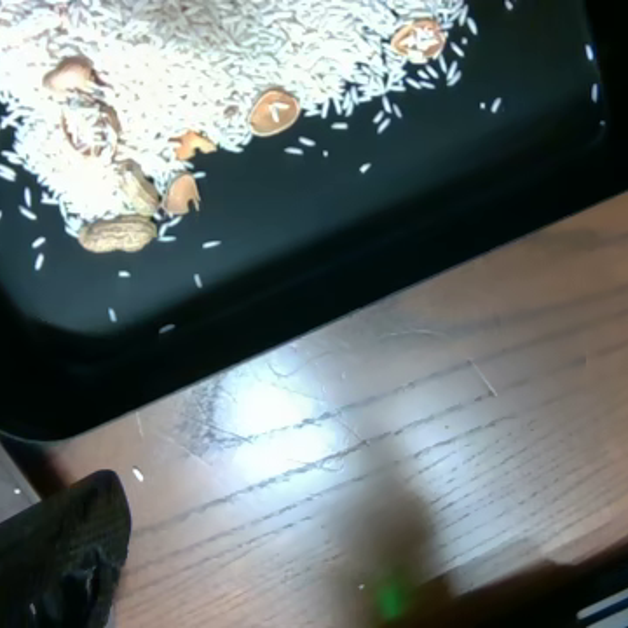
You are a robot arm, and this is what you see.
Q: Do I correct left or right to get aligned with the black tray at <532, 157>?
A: right
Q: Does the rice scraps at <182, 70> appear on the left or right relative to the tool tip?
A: left
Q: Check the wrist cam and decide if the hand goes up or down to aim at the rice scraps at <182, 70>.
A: up
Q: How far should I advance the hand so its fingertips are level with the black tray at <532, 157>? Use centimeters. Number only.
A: 16.3
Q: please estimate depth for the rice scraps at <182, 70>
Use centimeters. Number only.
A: 19.8
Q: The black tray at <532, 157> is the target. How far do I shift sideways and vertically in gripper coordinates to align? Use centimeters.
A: right: 5.9, up: 3.3
